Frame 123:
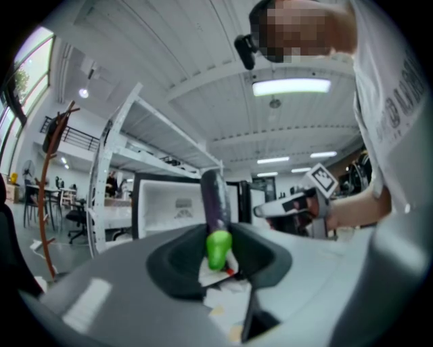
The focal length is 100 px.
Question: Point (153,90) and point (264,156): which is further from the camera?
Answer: point (264,156)

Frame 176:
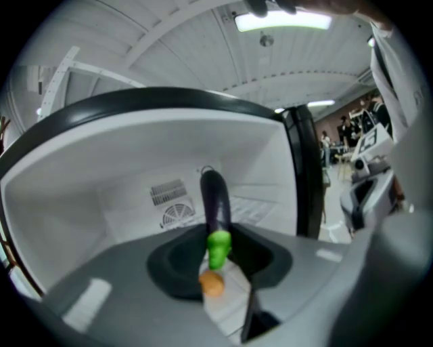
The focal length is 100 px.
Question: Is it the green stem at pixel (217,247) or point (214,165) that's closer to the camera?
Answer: the green stem at pixel (217,247)

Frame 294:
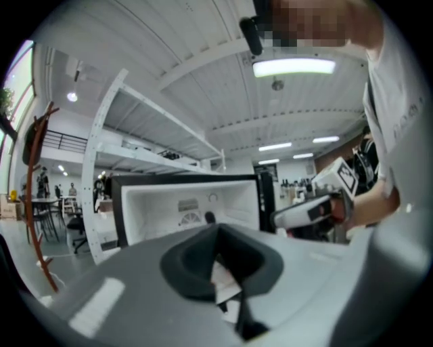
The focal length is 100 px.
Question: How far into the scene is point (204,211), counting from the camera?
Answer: approx. 1.5 ft

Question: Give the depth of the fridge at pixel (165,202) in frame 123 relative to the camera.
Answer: approx. 1.5 ft

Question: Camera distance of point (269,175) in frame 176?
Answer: approx. 0.6 ft

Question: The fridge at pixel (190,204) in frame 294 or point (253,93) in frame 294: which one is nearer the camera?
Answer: the fridge at pixel (190,204) in frame 294

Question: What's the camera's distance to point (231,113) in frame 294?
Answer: approx. 7.0 ft

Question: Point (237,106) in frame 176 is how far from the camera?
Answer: approx. 0.3 ft

